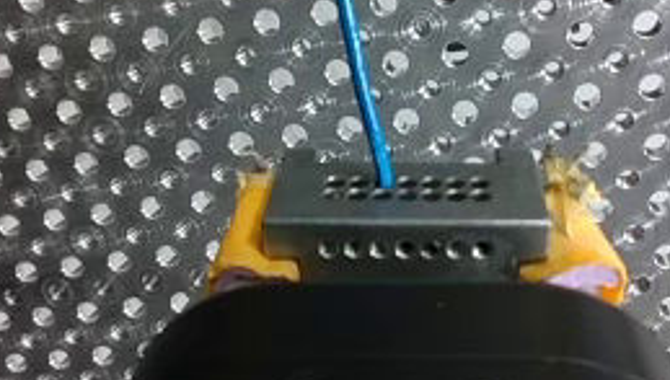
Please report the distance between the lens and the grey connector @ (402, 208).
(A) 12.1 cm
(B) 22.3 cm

(A) 12.1 cm

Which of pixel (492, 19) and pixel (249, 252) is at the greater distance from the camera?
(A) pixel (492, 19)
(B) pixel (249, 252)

(A) pixel (492, 19)

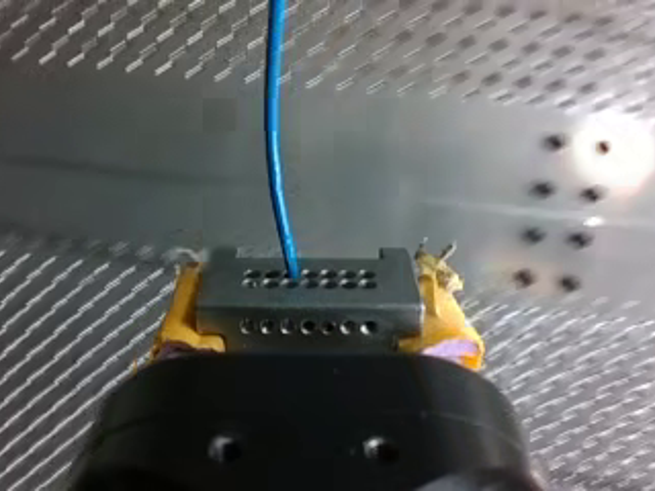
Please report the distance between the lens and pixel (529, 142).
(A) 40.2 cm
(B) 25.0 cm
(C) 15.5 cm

(A) 40.2 cm

